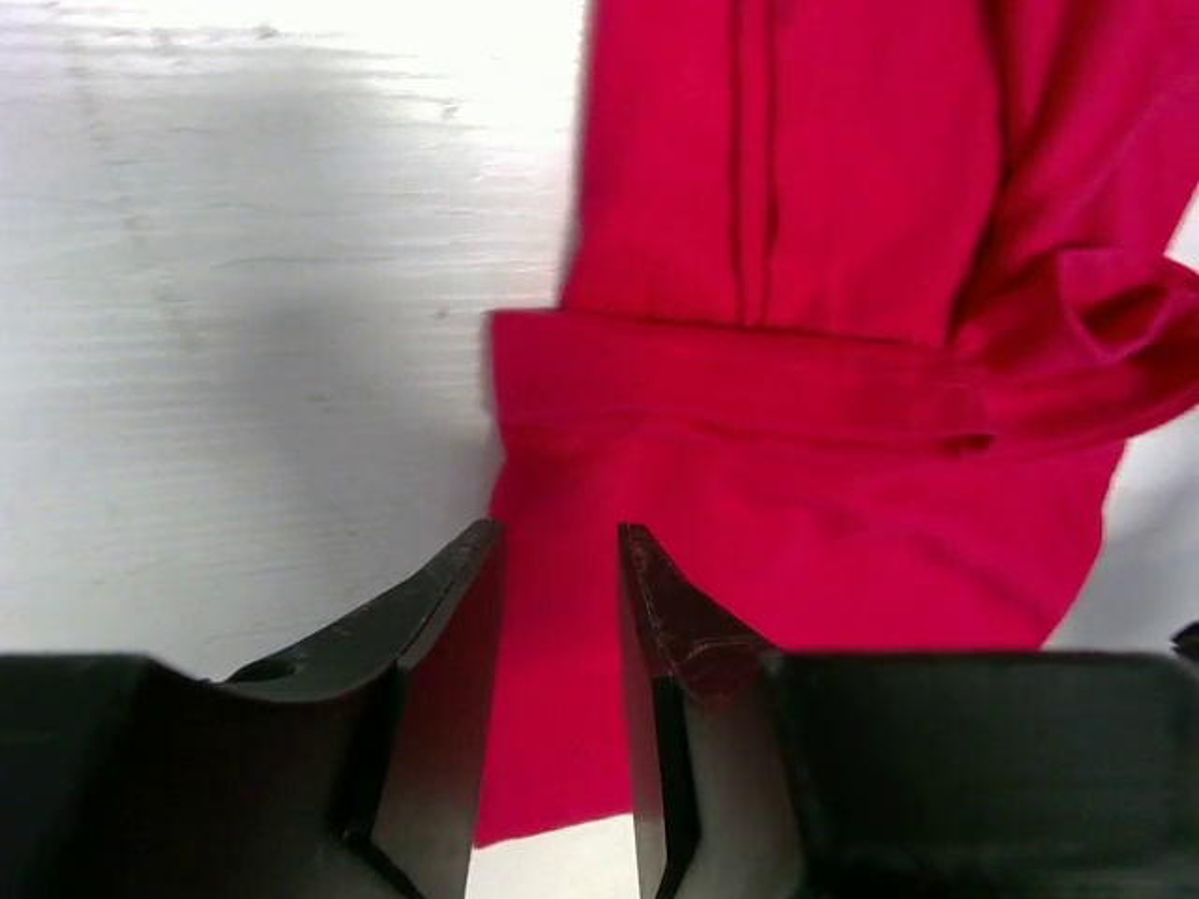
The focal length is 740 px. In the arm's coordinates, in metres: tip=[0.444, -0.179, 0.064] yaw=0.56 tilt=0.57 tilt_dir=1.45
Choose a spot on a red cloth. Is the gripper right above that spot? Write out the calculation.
Red cloth: at (864, 338)
Where the gripper would land: (504, 458)
Offset right in the image ~ 0.096 m
Offset up in the image ~ 0.024 m
Image right, in the arm's axes = (cos(yaw), sin(yaw)) = (cos(0.56), sin(0.56)) = (0.847, 0.531)
Image up, in the arm's axes = (-sin(yaw), cos(yaw)) = (-0.531, 0.847)
Move = offset right * image right + offset up * image up = 0.096 * (0.847, 0.531) + 0.024 * (-0.531, 0.847) = (0.069, 0.071) m
Goal = tip + move = (0.444, -0.179) + (0.069, 0.071) = (0.513, -0.108) m
Length of the move = sqrt(0.069**2 + 0.071**2) = 0.099 m
Lined up (within 0.02 m)? 0.099 >= 0.02, so no
